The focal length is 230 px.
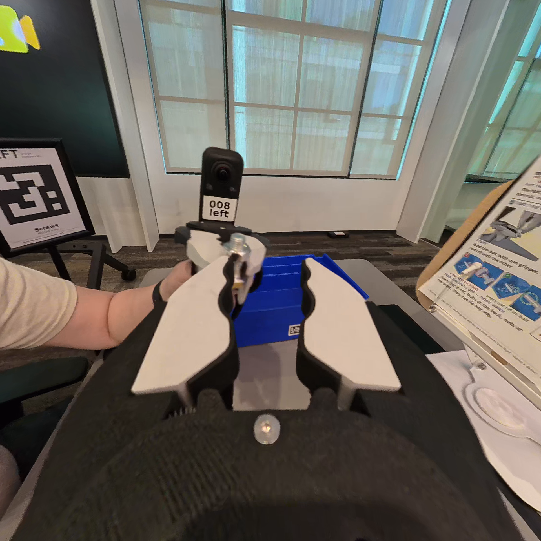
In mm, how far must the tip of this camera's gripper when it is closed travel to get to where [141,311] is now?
319

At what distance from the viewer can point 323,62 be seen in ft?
7.778

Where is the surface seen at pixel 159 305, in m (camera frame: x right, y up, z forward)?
(-0.044, -0.014, 0.091)

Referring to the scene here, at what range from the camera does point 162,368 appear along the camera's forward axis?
0.220 ft

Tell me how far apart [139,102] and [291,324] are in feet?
9.141

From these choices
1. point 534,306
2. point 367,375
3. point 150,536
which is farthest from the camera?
point 534,306

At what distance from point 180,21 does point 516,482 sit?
10.714ft

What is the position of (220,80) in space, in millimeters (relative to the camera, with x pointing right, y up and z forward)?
(-508, 1916, 2291)

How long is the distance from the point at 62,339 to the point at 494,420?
68.7 centimetres

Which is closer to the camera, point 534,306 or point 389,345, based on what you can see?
point 389,345

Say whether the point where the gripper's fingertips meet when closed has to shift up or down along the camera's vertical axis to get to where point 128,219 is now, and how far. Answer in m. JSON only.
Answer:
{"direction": "up", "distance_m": 0.554}

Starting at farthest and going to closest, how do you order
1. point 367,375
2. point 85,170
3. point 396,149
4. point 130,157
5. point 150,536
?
1. point 396,149
2. point 130,157
3. point 85,170
4. point 367,375
5. point 150,536

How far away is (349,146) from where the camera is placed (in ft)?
9.213

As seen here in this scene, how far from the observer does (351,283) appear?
509 mm

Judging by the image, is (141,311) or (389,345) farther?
(141,311)

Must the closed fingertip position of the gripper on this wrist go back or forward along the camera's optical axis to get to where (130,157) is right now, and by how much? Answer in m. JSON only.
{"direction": "forward", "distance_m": 1.961}

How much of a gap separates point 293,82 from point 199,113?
1050 mm

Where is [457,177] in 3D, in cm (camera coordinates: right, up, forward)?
(231.6, 115.0, 281.1)

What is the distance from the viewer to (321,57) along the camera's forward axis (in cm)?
234.9

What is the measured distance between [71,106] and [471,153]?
3.692 m

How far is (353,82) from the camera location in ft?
8.214

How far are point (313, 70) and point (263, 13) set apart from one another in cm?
65.6

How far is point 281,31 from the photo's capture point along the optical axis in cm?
219.7

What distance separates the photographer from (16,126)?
104.3cm

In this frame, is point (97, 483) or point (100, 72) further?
point (100, 72)

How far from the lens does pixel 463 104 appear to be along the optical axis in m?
2.393

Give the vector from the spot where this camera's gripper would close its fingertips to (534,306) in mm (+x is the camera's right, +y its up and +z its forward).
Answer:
(322, -49, 130)
